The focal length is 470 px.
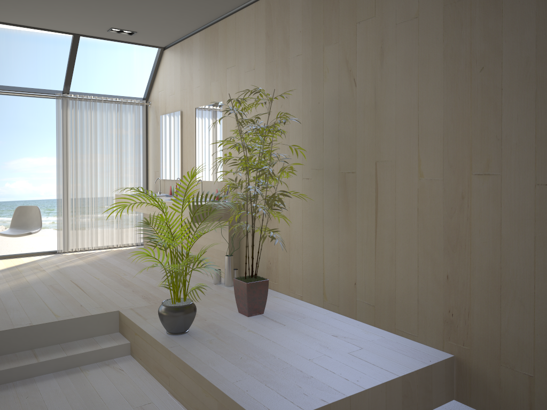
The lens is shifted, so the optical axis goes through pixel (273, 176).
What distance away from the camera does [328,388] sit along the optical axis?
2400 millimetres

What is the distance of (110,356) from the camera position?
3.42 meters

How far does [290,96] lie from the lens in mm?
4106

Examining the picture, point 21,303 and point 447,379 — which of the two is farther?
point 21,303

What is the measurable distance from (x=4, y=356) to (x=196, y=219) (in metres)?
1.61

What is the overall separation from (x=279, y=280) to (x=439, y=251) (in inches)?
69.0

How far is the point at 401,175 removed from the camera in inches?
123

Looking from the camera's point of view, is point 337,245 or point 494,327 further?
point 337,245

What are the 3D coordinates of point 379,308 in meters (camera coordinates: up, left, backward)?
(-0.92, -0.74, -3.30)

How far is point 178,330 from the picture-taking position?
124 inches

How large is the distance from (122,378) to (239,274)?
1852 millimetres

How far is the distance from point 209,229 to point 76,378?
4.38ft

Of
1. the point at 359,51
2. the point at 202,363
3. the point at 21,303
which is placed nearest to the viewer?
the point at 202,363

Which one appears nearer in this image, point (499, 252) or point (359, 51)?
point (499, 252)

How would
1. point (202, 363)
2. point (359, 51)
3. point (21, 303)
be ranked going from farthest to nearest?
point (21, 303) → point (359, 51) → point (202, 363)

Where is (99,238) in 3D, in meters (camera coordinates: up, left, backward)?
(-0.85, 2.38, -6.47)

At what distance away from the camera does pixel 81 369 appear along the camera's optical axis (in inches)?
128

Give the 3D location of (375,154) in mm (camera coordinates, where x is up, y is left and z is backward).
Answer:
(155, -715, -3320)

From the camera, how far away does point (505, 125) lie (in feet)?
8.39

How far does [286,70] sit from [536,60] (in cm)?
215

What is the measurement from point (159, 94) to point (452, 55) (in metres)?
4.57

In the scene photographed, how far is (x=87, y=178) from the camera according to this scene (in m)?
6.33

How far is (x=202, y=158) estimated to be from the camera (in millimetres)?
5508
